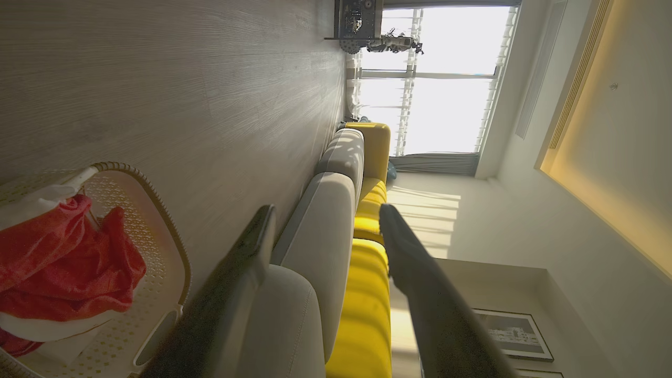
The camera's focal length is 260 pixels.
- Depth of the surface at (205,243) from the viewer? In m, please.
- Depth: 0.749 metres.
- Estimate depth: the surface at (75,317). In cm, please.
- It's about 30.3 centimetres away.
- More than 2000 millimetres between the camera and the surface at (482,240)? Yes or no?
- yes
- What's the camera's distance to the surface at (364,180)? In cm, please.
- I'd say 305.7 centimetres.
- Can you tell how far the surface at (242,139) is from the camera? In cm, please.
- I'd say 92.0 centimetres.
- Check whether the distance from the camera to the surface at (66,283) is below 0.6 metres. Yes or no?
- yes
